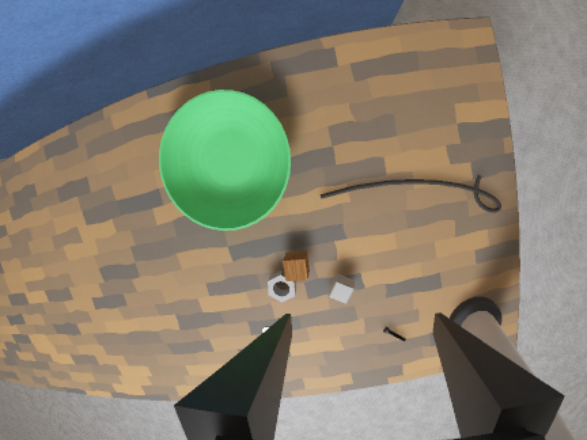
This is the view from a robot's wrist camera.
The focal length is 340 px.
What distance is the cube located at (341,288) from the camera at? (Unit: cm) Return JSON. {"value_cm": 46.8}
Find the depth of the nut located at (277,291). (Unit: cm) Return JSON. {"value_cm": 50.2}
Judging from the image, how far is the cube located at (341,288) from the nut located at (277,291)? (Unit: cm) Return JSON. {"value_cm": 9.7}
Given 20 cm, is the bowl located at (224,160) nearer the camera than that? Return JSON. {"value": false}
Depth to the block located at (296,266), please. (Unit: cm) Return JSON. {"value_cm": 46.4}
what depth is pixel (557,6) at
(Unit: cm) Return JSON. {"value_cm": 93.5}
